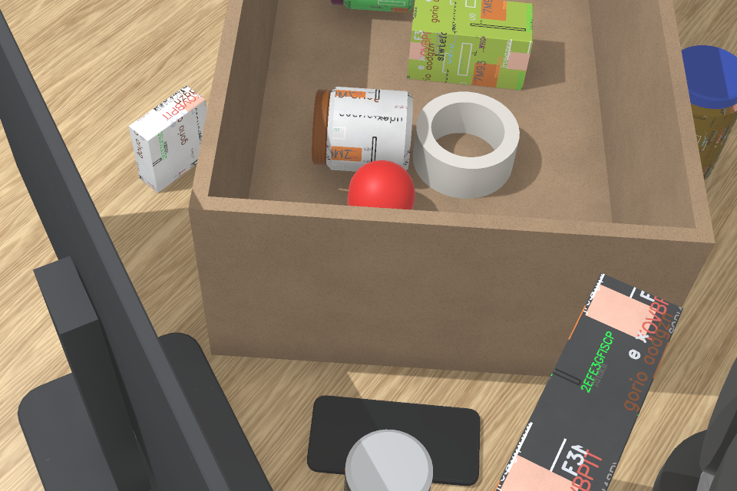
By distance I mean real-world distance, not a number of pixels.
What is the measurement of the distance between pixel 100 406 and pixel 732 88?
66.2cm

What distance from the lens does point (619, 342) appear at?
65.8cm

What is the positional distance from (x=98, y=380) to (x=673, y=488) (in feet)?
1.573

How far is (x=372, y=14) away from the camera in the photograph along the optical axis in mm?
1253

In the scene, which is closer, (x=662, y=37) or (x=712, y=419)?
(x=712, y=419)

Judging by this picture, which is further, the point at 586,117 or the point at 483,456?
the point at 586,117

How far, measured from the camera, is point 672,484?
0.883m

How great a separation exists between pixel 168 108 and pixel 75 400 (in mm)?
300

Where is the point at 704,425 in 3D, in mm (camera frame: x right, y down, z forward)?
(304, 163, 955)

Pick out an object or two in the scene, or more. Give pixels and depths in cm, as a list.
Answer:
- phone [421,421]: 93.7 cm
- jar [361,127]: 104.4 cm

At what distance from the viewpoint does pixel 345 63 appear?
120.3cm

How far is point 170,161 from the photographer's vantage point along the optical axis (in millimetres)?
1070

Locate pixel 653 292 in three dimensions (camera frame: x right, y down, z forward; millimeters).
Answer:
(232, 38, 858)

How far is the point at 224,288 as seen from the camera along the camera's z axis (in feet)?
2.904

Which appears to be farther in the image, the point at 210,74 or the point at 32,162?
the point at 210,74

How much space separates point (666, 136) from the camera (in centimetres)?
90.4

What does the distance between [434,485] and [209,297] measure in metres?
0.253

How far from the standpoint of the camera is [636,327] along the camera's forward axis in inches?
26.18
